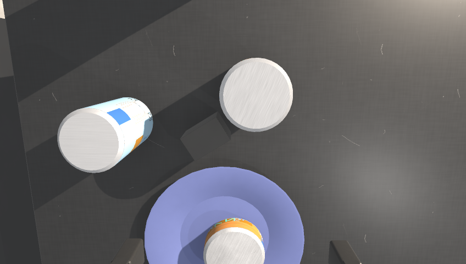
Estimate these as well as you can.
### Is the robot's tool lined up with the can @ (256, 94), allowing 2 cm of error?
nope

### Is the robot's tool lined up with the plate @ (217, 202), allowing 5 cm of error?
nope

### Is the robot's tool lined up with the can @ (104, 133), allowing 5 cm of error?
nope

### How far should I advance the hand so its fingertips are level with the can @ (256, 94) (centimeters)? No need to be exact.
19

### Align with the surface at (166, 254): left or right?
left

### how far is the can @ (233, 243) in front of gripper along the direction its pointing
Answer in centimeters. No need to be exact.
26

